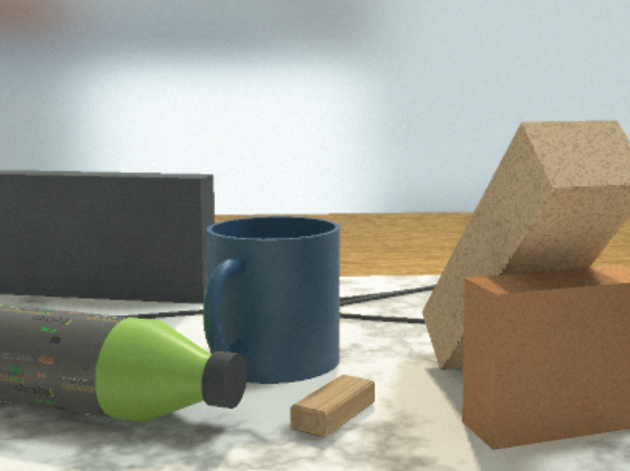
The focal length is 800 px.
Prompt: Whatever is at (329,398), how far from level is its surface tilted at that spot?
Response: About 2 deg.

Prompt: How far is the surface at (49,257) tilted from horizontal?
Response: About 90 deg.

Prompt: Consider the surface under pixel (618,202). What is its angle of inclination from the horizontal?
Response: About 47 deg.

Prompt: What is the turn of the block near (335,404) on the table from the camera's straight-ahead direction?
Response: About 33 deg.

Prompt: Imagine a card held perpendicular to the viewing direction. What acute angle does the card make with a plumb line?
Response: About 11 deg.

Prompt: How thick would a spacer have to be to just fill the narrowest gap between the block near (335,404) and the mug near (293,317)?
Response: About 3.6 centimeters.

